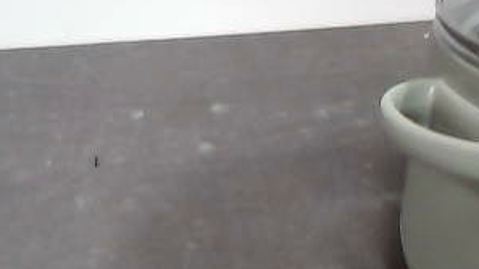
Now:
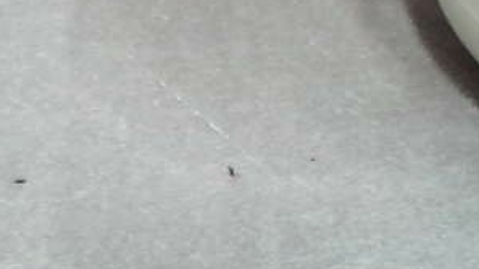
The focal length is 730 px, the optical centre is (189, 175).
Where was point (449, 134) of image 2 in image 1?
out of view
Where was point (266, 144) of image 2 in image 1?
out of view
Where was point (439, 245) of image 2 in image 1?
out of view
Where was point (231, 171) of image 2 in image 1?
out of view
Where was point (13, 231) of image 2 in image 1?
out of view
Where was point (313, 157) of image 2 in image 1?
out of view
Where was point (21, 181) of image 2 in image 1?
out of view
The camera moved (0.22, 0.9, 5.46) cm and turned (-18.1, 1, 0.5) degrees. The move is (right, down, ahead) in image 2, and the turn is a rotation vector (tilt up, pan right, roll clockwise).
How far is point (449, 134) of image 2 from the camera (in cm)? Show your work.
In image 1: out of view, so can't triangulate
Estimated depth ≈ 25.8 cm
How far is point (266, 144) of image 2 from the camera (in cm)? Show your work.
In image 1: out of view, so can't triangulate
Estimated depth ≈ 25.8 cm
